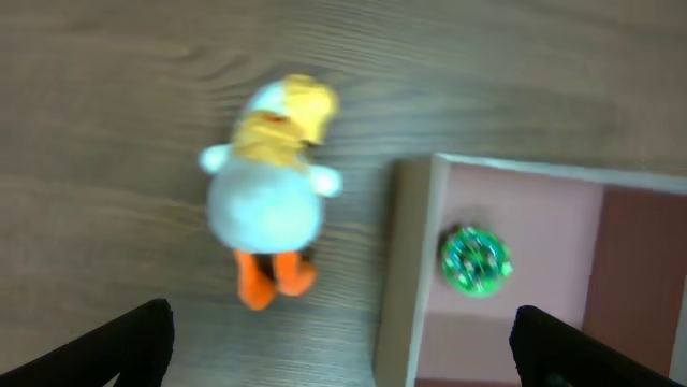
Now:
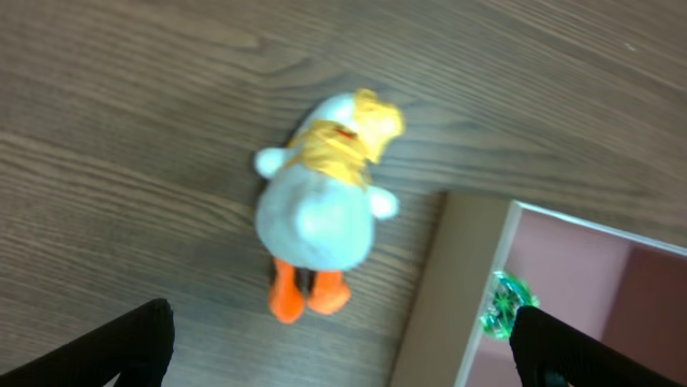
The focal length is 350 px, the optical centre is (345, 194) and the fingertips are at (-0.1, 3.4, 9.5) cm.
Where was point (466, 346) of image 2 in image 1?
[414, 311]
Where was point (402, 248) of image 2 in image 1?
[366, 223]
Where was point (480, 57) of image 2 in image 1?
[410, 23]
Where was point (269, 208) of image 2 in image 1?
[215, 202]
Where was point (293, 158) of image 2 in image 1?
[232, 151]
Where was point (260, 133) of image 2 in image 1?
[209, 134]
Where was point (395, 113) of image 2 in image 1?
[324, 92]
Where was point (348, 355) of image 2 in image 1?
[329, 334]
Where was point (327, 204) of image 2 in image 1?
[264, 189]
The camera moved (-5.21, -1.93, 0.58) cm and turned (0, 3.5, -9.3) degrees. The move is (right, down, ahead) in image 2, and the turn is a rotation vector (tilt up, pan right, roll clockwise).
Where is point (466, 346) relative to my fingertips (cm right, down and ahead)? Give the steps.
Match in image 1: (414, 311)
Lens distortion: small
With the camera's turn undone = (414, 311) rotated by (0, -3.5, 9.3) degrees = (373, 318)
Parallax in x = 373 - 466 = -93 px
Pixels from centre = 373 - 345 = 28 px
Depth = (focal length * move right - pixels from centre * move ahead) / parallax = (350 * (-5.21) - 28 * 0.58) / (-93) = (-1823.5 - 16.24) / (-93) = -1839.74 / (-93) = 19.8 cm
Right of the camera = (x - centre x) * depth / focal length = (466 - 345) * 19.8 / 350 = 6.8 cm
Down from the camera = (y - centre y) * depth / focal length = (346 - 194) * 19.8 / 350 = 8.6 cm
Offset = (right, down, depth) - fingertips = (6.8, 8.6, 19.8) - (-0.1, 3.4, 9.5) = (6.9, 5.2, 10.3) cm
If I closed now, would that point be between the fingertips? no
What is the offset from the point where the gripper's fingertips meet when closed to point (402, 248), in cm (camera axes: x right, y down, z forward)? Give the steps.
Match in image 1: (366, 223)
Lens distortion: small
With the camera's turn undone = (366, 223) rotated by (0, -3.5, 9.3) degrees = (340, 224)
Parallax in x = 340 - 402 = -62 px
Pixels from centre = 340 - 345 = -5 px
Depth = (focal length * move right - pixels from centre * move ahead) / parallax = (350 * (-5.21) - (-5) * 0.58) / (-62) = (-1823.5 - (-2.9)) / (-62) = -1820.6 / (-62) = 29.4 cm
Right of the camera = (x - centre x) * depth / focal length = (402 - 345) * 29.4 / 350 = 4.8 cm
Down from the camera = (y - centre y) * depth / focal length = (248 - 194) * 29.4 / 350 = 4.5 cm
Offset = (right, down, depth) - fingertips = (4.8, 4.5, 29.4) - (-0.1, 3.4, 9.5) = (4.9, 1.1, 19.9) cm
If I closed now, would that point be between the fingertips? no
